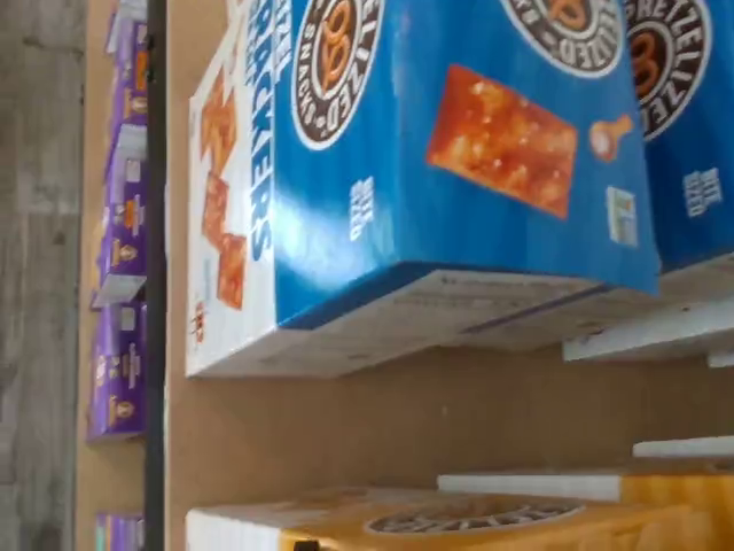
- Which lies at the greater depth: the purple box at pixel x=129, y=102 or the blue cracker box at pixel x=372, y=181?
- The purple box, I'd say.
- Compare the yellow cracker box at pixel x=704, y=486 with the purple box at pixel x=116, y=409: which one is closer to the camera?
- The closer one is the yellow cracker box.
